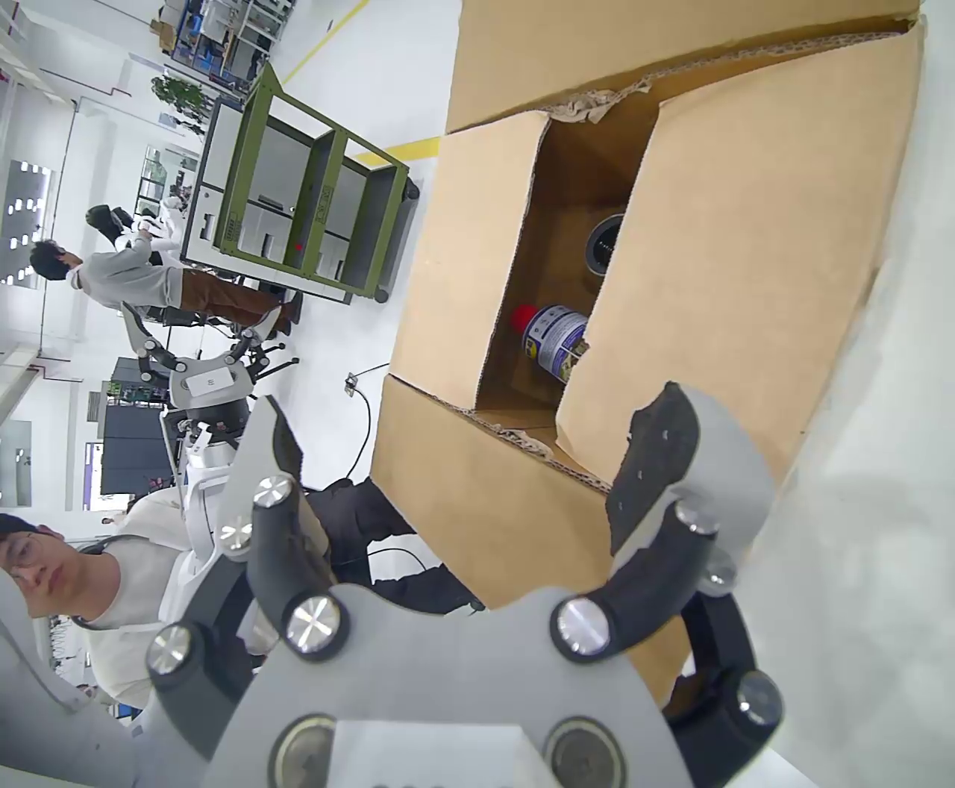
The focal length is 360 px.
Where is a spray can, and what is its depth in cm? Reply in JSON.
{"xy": [552, 332], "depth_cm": 33.7}
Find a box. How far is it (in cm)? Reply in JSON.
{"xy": [750, 171], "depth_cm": 15.0}
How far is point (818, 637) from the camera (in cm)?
22.1
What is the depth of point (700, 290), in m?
0.171
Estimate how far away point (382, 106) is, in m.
2.234
